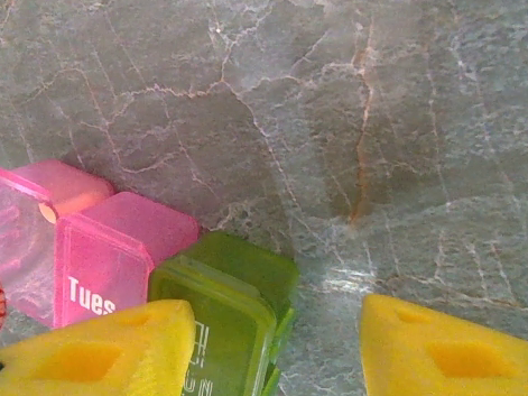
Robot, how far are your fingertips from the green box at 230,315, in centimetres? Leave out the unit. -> 1
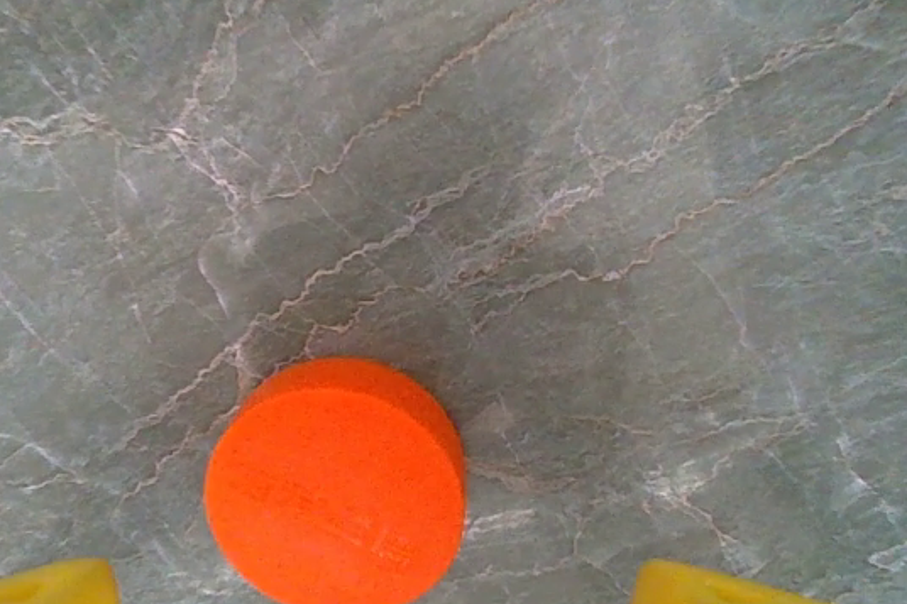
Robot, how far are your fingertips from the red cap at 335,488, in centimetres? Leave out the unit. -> 3
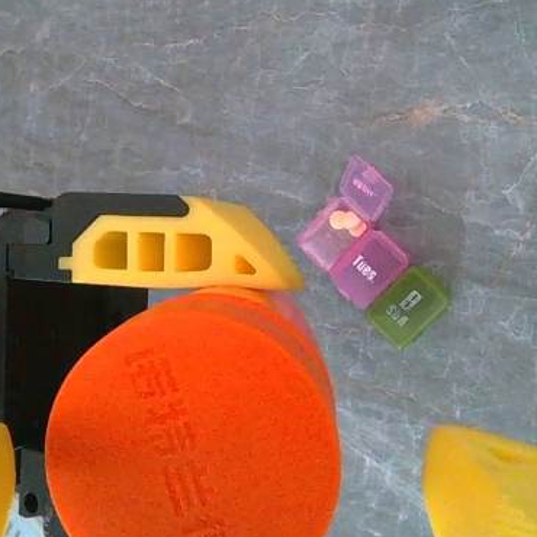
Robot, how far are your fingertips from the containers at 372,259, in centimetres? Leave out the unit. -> 24
